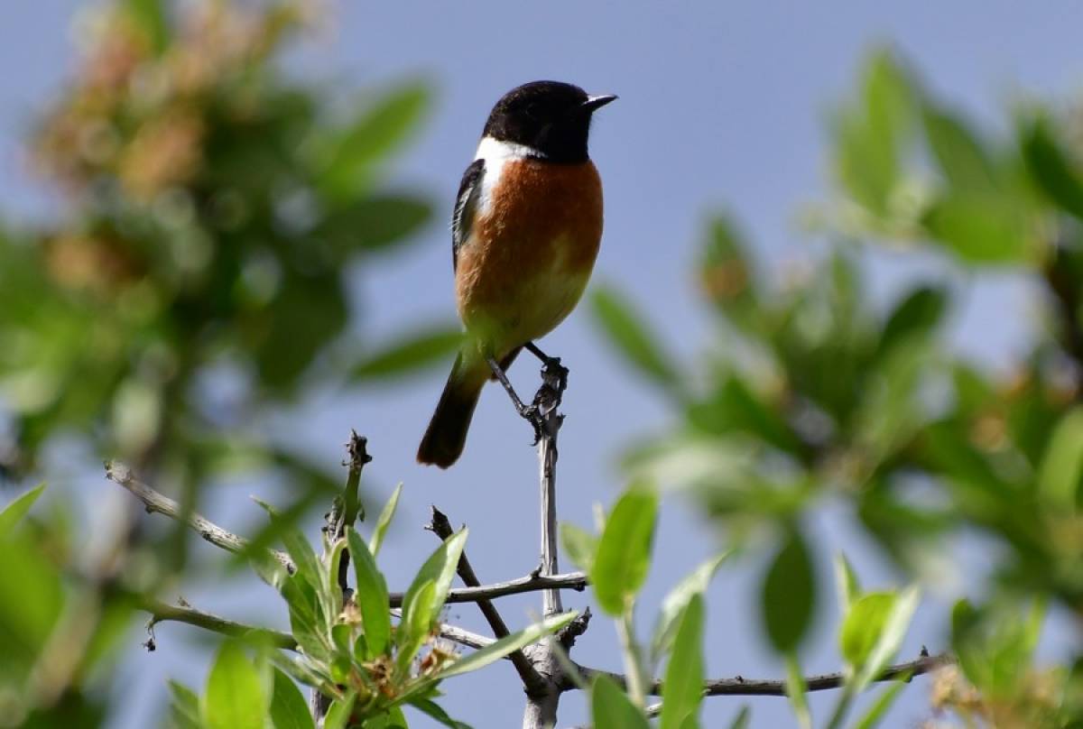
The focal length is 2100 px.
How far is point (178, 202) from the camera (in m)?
0.446
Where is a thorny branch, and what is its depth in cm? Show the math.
Location: (486, 604)
Edge pixels: (432, 507), (536, 689)
Span in pixels = √((536 - 432)² + (689 - 507)²) = 210 px
True span ≈ 7.1 cm
Depth = focal length · true span / span in pixels = 2100 · 7.1 / 210 = 71.0 cm
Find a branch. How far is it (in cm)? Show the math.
Location: (779, 686)
Edge pixels: (561, 689), (951, 659)
Span in pixels = √((951 - 561)² + (689 - 659)²) = 391 px
True span ≈ 12.9 cm
Depth = focal length · true span / span in pixels = 2100 · 12.9 / 391 = 69.3 cm
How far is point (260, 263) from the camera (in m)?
0.450
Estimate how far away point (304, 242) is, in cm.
45.1
